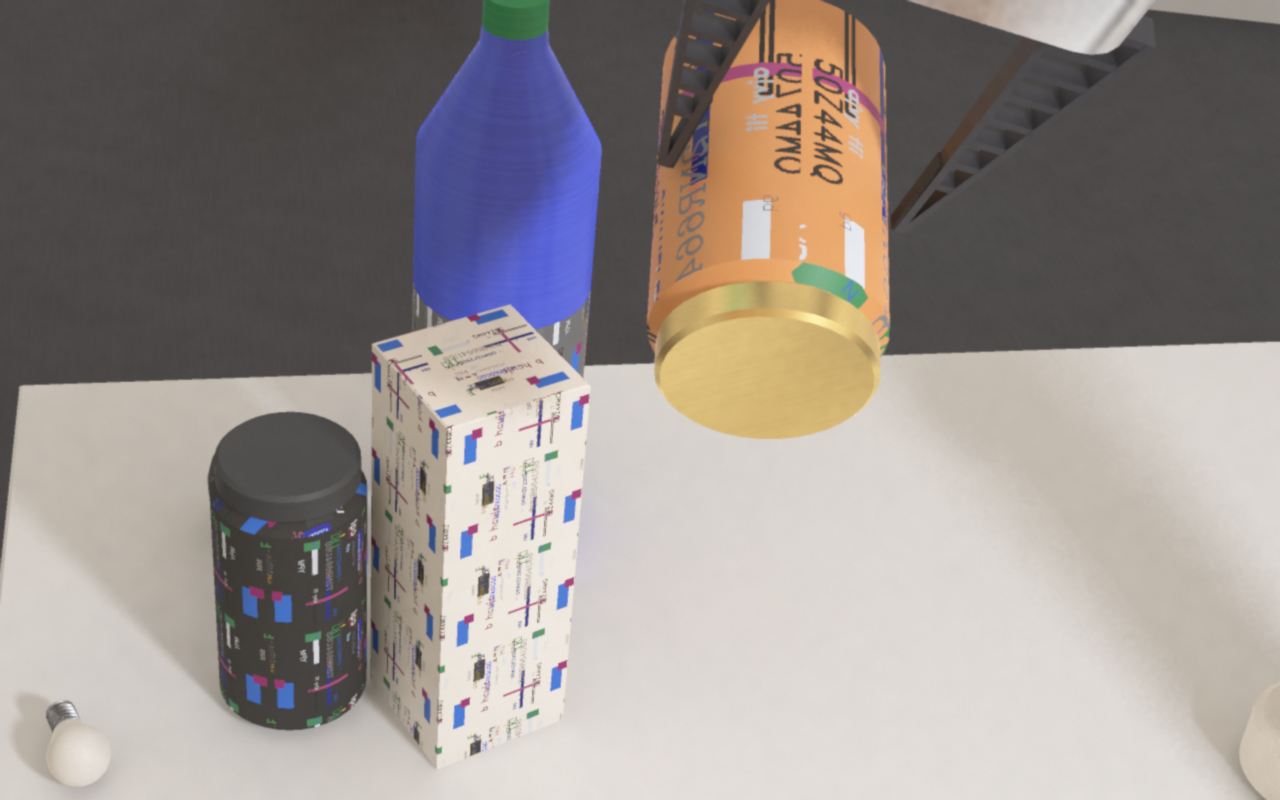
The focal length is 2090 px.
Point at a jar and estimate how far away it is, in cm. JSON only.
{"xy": [290, 569], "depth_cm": 92.5}
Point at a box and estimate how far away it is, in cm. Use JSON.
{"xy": [474, 529], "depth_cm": 90.2}
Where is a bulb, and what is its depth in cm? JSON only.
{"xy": [75, 747], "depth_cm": 93.9}
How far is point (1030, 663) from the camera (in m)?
1.07
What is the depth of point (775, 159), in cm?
71.4
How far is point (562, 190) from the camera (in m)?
0.96
